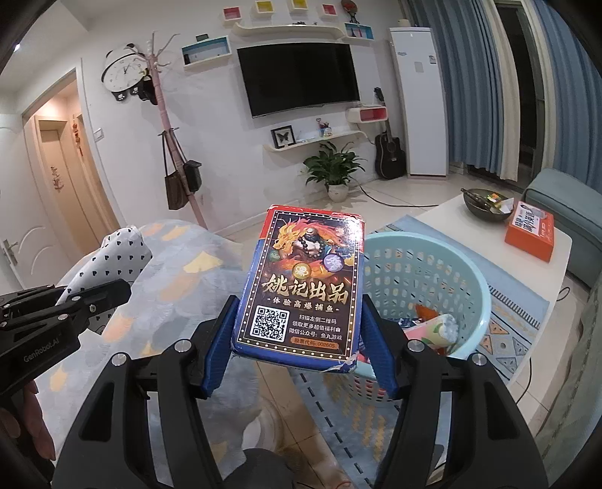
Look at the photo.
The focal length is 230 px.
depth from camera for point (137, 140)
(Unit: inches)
Point (137, 140) sits about 50.9 in away.
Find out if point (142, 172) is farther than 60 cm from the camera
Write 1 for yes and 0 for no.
1
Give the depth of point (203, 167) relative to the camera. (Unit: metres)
Close to 1.638 m.
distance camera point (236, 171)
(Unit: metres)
Approximately 1.771 m.
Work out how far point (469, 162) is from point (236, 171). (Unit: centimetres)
I get 246.4 cm.
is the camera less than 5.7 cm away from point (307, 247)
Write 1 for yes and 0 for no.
0
